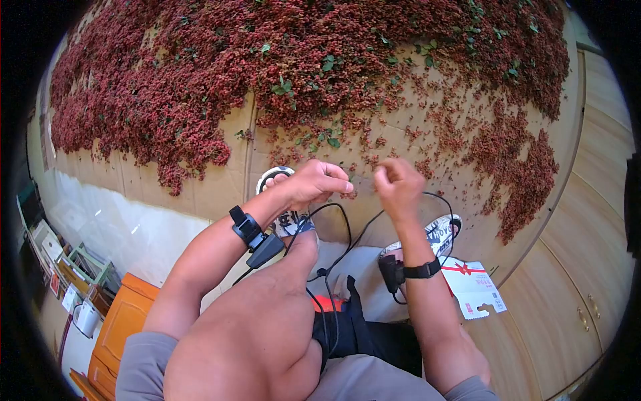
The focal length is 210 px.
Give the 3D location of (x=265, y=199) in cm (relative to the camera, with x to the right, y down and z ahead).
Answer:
(-10.1, -1.1, 32.4)

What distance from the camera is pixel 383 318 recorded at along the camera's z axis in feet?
2.76

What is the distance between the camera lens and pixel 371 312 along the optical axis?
79.6 cm

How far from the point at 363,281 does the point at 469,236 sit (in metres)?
0.42

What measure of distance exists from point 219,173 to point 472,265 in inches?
37.29

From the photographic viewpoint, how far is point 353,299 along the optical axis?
0.47 metres

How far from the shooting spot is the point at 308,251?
0.43m

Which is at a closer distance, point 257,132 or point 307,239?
point 257,132

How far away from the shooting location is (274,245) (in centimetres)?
32.3

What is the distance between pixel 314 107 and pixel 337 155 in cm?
11.9

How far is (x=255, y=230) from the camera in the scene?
1.007 ft

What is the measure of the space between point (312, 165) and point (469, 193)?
48.7cm

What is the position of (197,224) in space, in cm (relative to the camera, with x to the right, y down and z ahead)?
(-39.5, 5.3, 53.1)

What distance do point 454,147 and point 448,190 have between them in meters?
0.13

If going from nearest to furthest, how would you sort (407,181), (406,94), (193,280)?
(193,280) < (407,181) < (406,94)

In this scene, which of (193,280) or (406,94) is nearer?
(193,280)

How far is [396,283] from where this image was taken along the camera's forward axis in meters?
0.34

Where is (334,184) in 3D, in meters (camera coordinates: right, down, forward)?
(0.012, -0.038, 0.347)

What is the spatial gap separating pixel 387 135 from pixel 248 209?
1.068 feet

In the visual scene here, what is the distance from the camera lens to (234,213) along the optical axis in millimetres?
311

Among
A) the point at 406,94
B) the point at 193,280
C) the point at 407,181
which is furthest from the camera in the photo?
the point at 406,94

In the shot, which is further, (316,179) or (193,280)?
(316,179)

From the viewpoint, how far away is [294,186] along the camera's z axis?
1.096 feet
